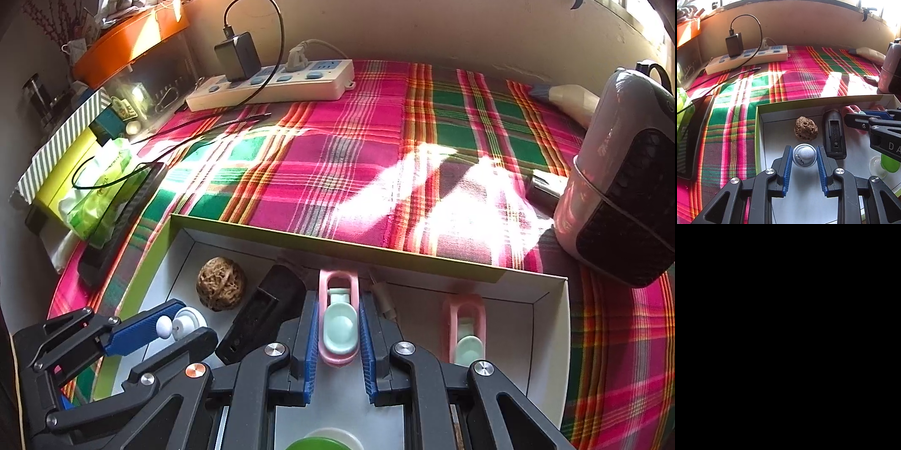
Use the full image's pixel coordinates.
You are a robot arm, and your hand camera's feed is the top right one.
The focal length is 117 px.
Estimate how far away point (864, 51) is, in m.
0.350
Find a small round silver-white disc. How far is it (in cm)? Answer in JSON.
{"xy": [804, 155], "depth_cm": 10.7}
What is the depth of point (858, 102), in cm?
17.0
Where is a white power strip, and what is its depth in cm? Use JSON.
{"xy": [752, 61], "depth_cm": 26.0}
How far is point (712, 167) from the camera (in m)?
0.109
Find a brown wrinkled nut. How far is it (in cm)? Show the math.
Position in the image: (806, 129)
Opposite edges: (794, 127), (817, 132)
Span in pixels = sqrt((817 - 794)**2 + (132 - 127)**2) = 24 px
Actual span ~ 2.8 cm
Distance from the camera = focal length * actual span / span in pixels = 117 * 2.8 / 24 = 13.6 cm
